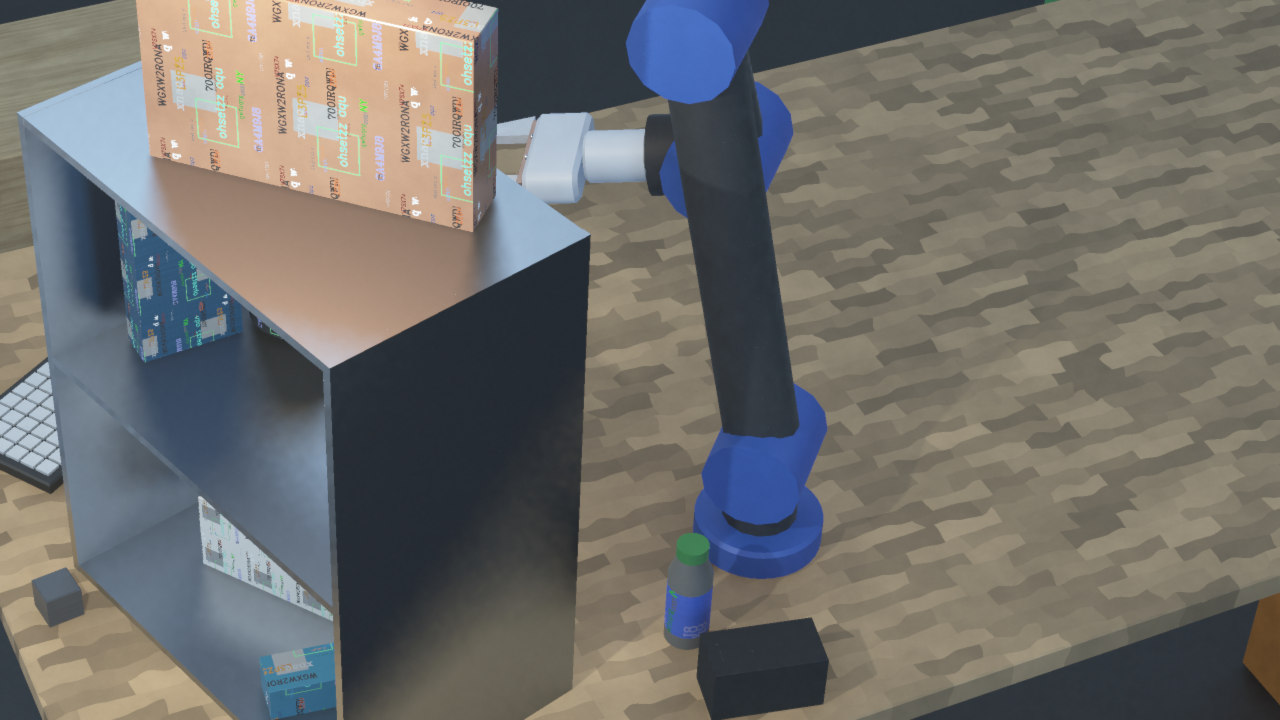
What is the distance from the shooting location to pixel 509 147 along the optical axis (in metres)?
3.136

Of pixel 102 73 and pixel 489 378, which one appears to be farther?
pixel 102 73

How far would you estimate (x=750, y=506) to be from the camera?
8.407 feet

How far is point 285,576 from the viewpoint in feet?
8.293

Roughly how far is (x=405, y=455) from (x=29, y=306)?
88.7cm

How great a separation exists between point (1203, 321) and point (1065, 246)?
0.185 m

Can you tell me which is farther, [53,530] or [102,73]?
[102,73]

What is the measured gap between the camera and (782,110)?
245.8cm

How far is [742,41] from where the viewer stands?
2.274 m

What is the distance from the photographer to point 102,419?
2493mm

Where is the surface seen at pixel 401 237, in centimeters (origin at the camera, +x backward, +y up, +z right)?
(-214.0, 9.7, -18.8)

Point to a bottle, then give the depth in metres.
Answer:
(688, 592), 2.487 metres

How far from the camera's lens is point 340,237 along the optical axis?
2137 millimetres

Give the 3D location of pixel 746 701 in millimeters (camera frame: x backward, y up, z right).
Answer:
(-2461, -310, 97)

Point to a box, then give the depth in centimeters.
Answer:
(331, 98), 211.0 centimeters

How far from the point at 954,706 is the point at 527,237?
161.6cm

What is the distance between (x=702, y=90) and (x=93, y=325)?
1.939ft

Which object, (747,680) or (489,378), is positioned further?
(747,680)

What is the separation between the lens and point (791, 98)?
3238 mm
